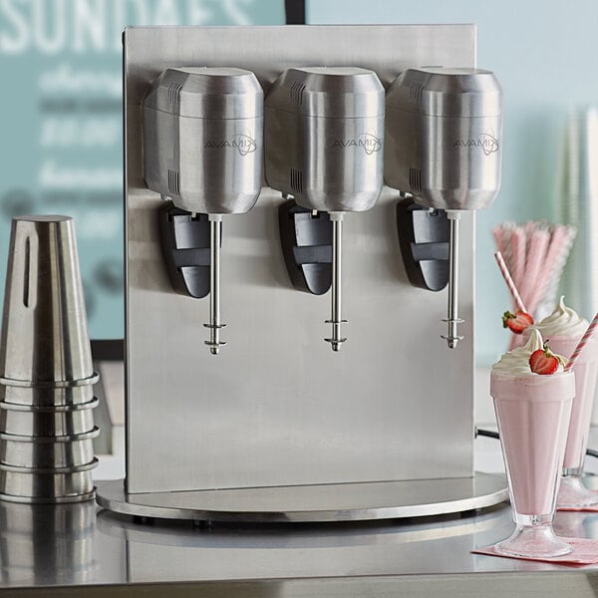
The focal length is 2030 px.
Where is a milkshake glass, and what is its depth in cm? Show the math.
Position in the image: (532, 446)
Endpoints: (530, 334), (536, 555)
Size in pixels = sqrt((536 - 530)**2 + (555 - 334)**2) = 221 px
Physical size ~ 21.0 cm
Distance = focal length * physical size / size in pixels = 2030 * 21.0 / 221 = 192.9 cm
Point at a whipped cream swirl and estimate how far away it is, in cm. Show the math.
Position in the image: (522, 357)
Endpoints: (492, 370), (563, 357)
Size in pixels = sqrt((563 - 492)**2 + (370 - 357)**2) = 72 px
Physical size ~ 6.9 cm
Distance = focal length * physical size / size in pixels = 2030 * 6.9 / 72 = 194.5 cm
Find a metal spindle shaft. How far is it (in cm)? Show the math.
Position in the image: (214, 284)
Endpoints: (214, 354), (215, 214)
Size in pixels = sqrt((215 - 214)**2 + (354 - 214)**2) = 140 px
Physical size ~ 13.9 cm
Distance = focal length * physical size / size in pixels = 2030 * 13.9 / 140 = 201.6 cm
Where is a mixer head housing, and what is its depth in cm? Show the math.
Position in the image: (204, 139)
Endpoints: (197, 68), (212, 213)
Size in pixels = sqrt((212 - 197)**2 + (213 - 68)**2) = 146 px
Physical size ~ 14.2 cm
Distance = focal length * physical size / size in pixels = 2030 * 14.2 / 146 = 197.4 cm
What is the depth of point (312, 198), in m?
2.007
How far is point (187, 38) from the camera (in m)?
2.065
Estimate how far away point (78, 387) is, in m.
2.117
